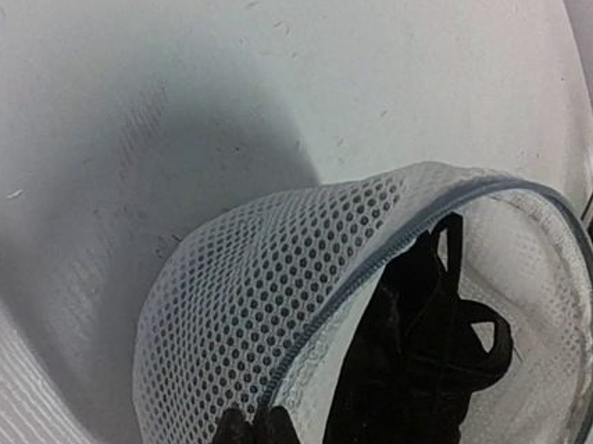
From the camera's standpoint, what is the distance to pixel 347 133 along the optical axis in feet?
0.861

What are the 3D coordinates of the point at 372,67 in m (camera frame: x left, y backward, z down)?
(-0.047, -0.274, -0.093)

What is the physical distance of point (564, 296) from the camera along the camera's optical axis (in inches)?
6.89

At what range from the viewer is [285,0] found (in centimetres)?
23.2

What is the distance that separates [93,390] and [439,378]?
0.138m

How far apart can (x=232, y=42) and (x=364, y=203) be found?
137 mm

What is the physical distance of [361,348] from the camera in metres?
0.159

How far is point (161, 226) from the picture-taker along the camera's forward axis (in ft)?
0.648

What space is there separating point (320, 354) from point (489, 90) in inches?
13.18

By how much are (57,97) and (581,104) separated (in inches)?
23.40

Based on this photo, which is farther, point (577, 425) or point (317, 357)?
point (577, 425)

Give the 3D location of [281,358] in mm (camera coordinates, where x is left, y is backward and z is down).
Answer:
(3, -98, 29)

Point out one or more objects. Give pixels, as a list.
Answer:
- mesh wall (246, 290)

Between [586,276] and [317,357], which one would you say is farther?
[586,276]

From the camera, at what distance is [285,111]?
0.772 ft

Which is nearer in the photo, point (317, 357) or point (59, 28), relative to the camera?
point (317, 357)

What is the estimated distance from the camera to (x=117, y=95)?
182 millimetres

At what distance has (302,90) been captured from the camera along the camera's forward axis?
24.1 centimetres
